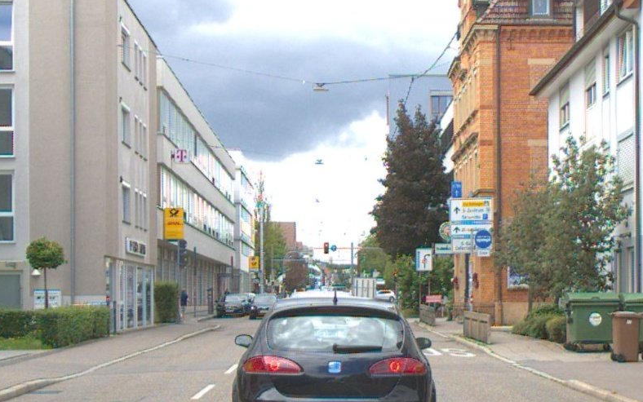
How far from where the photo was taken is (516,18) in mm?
53771

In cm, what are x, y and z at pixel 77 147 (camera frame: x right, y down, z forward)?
(-820, -171, 4501)

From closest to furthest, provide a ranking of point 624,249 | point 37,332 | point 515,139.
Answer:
point 624,249 → point 37,332 → point 515,139

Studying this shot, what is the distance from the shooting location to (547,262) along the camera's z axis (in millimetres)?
34836

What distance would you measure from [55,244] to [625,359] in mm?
20133

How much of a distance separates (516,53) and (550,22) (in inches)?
71.9

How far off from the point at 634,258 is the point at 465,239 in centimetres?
1735

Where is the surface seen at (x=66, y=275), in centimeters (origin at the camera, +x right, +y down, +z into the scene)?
(-860, 241, 4469)

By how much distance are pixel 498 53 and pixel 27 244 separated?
20.4 meters

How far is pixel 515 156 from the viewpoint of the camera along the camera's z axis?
175 ft

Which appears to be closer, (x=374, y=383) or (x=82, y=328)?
(x=374, y=383)

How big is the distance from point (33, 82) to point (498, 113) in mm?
18685

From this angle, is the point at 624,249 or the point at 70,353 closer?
the point at 70,353

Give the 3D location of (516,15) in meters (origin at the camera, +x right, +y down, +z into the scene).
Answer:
(7.91, -7.20, 53.81)

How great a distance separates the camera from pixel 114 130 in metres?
46.4

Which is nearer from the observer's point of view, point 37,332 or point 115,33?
point 37,332

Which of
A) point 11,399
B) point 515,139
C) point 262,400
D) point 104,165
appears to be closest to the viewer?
point 262,400

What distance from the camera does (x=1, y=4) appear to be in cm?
4564

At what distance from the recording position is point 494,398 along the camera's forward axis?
1925 centimetres

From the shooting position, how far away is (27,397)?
68.4 feet

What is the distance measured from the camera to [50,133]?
4503cm

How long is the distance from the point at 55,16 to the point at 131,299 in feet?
36.0

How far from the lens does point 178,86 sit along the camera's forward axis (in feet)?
259
